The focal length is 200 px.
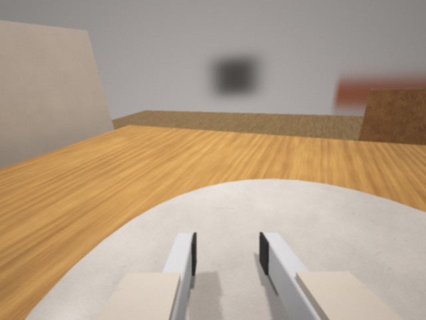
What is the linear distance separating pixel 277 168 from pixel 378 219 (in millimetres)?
115

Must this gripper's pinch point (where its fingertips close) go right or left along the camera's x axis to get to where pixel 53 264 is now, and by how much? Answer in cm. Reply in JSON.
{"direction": "left", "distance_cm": 12.1}

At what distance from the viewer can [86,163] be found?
0.308 meters

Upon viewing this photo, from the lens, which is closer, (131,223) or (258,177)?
(131,223)

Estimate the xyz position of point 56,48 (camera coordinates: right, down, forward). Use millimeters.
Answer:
(-325, -231, 426)

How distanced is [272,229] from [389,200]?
0.309ft

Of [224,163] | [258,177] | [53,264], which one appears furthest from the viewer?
[224,163]

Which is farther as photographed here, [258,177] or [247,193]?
[258,177]

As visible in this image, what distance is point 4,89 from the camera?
36.2 cm

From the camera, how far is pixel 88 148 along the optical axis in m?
0.374

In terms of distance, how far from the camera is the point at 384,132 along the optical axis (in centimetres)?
177.0

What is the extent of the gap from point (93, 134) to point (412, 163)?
0.609 meters

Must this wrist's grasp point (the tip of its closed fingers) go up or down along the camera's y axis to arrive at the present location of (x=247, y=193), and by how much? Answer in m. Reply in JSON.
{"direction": "up", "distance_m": 0.022}

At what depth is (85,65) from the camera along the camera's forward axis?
0.481m

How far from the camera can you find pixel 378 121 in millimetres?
1757

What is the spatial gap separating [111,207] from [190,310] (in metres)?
0.134

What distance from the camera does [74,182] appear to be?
0.840 feet

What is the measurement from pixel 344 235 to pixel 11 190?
35.1cm

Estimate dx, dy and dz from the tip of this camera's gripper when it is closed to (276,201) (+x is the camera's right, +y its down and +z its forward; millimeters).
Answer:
(45, -16, 52)

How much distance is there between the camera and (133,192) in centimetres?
22.5

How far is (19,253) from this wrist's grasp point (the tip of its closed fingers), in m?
0.162

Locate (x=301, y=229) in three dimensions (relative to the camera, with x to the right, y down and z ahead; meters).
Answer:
(0.066, 0.052, 0.153)

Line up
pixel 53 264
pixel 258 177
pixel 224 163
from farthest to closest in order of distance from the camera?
pixel 224 163 > pixel 258 177 > pixel 53 264

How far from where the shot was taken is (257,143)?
0.335 meters

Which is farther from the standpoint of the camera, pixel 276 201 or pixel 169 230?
pixel 276 201

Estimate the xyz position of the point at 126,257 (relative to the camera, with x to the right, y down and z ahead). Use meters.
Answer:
(-0.055, 0.063, 0.131)
